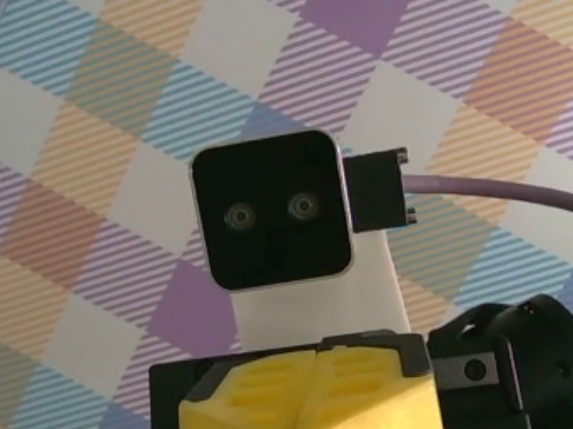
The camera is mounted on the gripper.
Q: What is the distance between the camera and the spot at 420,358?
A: 132 millimeters, roughly.
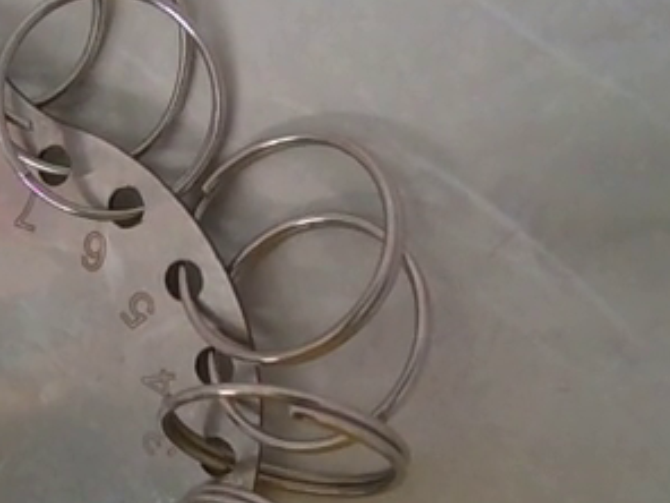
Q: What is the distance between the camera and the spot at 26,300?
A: 97 millimeters, roughly.
